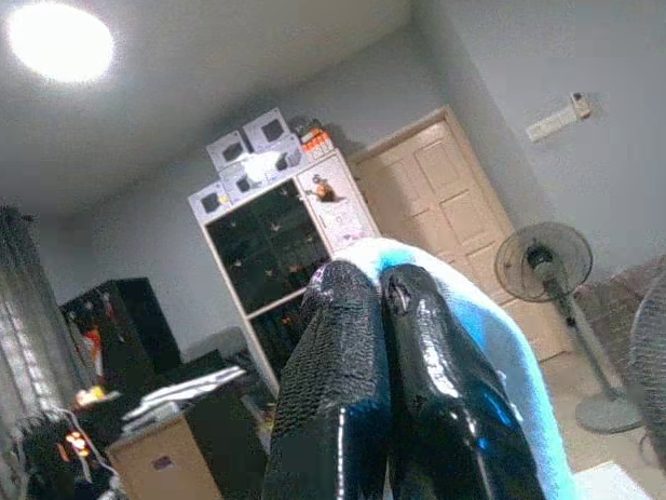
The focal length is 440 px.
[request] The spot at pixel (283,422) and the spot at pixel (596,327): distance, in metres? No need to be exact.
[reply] 1.07
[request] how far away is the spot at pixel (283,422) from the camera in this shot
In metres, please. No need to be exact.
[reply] 0.06
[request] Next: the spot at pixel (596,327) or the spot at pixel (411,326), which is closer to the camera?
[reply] spot at pixel (411,326)
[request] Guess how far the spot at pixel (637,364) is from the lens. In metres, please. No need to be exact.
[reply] 0.71
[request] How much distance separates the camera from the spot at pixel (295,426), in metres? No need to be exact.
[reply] 0.06
